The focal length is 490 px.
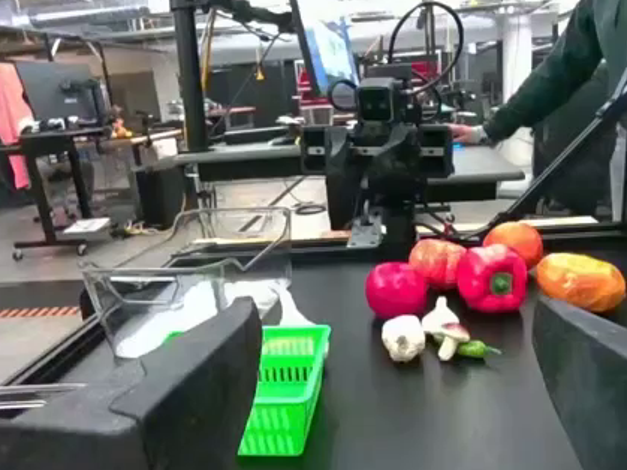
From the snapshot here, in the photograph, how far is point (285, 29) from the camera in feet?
4.72

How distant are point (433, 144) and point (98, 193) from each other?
5.46 m

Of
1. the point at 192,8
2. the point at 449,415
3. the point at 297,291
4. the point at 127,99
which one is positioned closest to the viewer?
the point at 449,415

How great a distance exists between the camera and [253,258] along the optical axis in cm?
79.2

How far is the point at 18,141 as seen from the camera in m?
4.13

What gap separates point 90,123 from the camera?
4708mm

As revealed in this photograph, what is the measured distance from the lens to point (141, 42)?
17.212 feet

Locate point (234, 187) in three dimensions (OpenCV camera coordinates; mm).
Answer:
(-195, -118, 1236)

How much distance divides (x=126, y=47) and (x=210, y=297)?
5473mm

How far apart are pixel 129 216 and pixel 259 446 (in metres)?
5.12

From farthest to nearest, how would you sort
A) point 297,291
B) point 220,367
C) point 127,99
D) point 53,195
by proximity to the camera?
point 127,99, point 53,195, point 297,291, point 220,367

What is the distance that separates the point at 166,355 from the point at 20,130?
4801mm

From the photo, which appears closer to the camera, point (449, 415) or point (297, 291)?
point (449, 415)

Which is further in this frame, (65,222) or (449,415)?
(65,222)

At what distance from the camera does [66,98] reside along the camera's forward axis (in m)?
4.45

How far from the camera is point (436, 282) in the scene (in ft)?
1.94

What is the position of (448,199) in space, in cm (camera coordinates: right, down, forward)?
(31.4, -8.1, 110.3)

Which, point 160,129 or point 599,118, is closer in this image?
point 599,118

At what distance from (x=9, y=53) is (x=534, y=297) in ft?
20.04

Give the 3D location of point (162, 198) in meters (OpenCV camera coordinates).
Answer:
(-1.492, -0.365, 4.972)

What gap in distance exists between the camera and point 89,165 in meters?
5.03

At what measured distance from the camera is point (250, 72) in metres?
4.45

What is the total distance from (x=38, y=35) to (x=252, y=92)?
2.42m
